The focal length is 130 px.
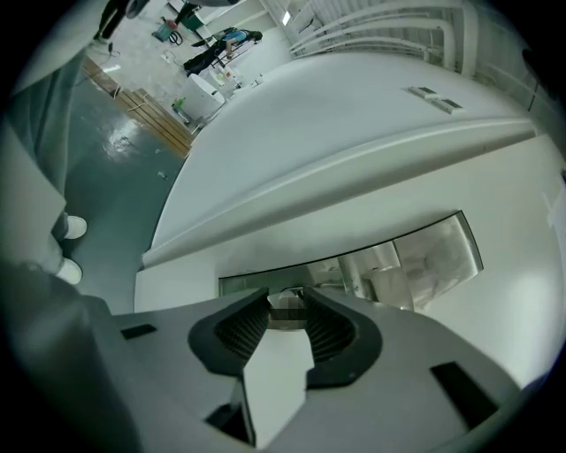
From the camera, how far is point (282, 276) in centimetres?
14.1

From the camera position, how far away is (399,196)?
117mm

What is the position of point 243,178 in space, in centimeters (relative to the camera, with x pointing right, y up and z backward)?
(-10.6, 11.9, -33.5)

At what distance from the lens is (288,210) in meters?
0.206

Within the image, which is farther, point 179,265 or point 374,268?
point 179,265

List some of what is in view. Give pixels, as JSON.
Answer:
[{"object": "key", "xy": [287, 307]}]

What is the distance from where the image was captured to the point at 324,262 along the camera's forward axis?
12.8cm

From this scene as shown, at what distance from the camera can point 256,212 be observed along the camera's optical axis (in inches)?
9.25

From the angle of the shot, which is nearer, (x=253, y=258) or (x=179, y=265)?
(x=253, y=258)

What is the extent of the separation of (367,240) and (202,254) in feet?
0.840

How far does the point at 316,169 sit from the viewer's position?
8.54 inches

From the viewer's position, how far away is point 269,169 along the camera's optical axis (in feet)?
0.988

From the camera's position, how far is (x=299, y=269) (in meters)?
0.136

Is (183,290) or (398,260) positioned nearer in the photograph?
(398,260)

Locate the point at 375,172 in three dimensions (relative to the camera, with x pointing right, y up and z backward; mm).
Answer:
(134, 75, -167)

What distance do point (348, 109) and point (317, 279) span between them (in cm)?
43.9

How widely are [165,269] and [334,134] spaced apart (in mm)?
545

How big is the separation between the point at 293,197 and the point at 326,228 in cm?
9.0
